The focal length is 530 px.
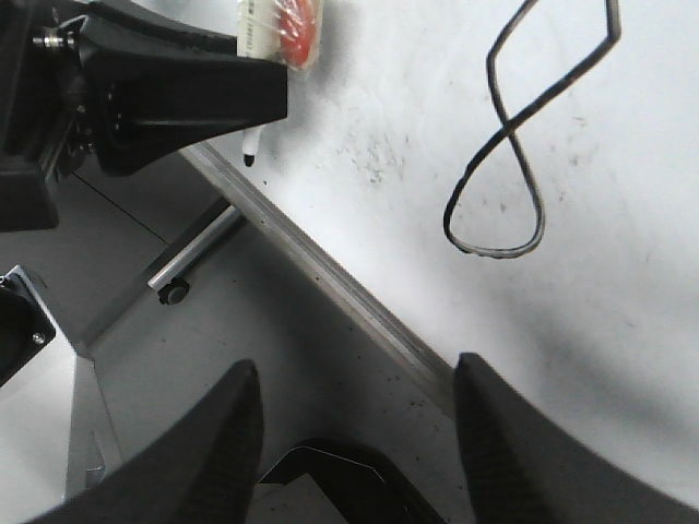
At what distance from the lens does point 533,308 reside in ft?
0.627

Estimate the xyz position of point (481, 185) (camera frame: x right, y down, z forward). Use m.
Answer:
(0.046, -0.024, 0.192)

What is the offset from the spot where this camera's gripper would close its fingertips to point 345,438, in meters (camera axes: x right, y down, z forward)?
(-0.018, 0.374, 1.043)

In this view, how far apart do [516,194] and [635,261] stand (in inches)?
1.67

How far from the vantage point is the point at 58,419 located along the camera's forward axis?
41.3 cm

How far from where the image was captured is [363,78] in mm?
216

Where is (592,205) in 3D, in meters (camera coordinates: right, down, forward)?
(0.074, -0.014, 0.166)

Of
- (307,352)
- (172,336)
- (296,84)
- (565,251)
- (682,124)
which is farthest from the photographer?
(172,336)

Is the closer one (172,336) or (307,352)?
(307,352)

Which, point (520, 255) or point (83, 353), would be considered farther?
point (83, 353)

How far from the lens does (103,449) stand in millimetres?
453

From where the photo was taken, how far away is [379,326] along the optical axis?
248 mm

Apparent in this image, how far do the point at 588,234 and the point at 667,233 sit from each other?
0.073ft

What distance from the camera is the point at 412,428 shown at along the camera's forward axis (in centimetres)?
108.0

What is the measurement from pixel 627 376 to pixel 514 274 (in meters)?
0.048

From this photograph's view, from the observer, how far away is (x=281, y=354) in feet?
4.115

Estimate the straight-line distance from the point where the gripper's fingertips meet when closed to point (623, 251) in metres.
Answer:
0.098

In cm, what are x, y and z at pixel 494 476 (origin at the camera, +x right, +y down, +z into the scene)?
(2.2, 3.6, 8.5)

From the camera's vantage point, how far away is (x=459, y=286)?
21.2cm

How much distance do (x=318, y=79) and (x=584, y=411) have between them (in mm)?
169

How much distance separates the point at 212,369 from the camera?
1.302 metres

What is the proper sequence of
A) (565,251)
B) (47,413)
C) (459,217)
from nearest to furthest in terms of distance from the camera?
(565,251), (459,217), (47,413)

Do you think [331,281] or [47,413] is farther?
[47,413]

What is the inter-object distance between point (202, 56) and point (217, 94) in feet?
0.046

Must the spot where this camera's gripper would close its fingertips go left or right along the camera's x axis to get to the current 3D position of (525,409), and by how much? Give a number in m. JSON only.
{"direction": "right", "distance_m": 0.027}

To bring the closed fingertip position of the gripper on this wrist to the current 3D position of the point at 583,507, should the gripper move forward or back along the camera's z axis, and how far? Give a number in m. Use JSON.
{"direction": "back", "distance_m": 0.057}
